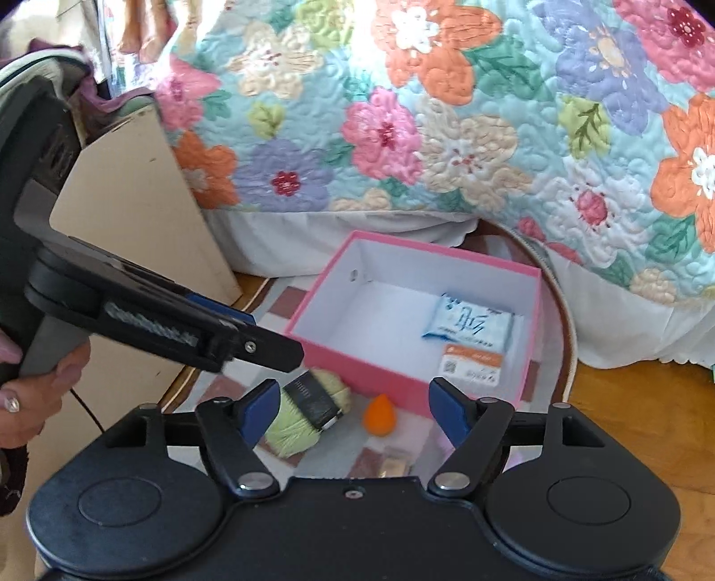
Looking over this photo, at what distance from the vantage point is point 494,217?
1.362ft

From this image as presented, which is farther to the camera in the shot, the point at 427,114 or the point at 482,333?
the point at 482,333

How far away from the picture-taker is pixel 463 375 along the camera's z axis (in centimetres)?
39.6

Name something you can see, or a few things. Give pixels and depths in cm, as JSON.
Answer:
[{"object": "beige cardboard panel", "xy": [133, 209], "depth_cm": 36.4}, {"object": "green yarn ball", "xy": [296, 424], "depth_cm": 35.9}]

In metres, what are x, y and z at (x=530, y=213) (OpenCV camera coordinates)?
(0.213, -0.117, 0.350)

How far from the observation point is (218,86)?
391 millimetres

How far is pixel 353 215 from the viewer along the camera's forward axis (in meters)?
0.53

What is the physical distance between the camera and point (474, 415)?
0.313ft

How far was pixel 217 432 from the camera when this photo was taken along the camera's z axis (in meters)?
0.07

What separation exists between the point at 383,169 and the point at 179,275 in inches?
13.90

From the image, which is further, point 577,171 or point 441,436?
point 441,436

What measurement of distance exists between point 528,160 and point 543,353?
0.27 m

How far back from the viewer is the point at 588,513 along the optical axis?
40mm

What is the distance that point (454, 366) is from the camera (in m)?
0.41

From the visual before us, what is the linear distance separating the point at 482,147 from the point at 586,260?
0.18 meters

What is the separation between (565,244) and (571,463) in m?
0.37

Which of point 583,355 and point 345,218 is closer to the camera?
point 583,355

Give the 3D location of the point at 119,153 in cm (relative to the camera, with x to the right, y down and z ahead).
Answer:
(-30.2, -20.3, 31.5)
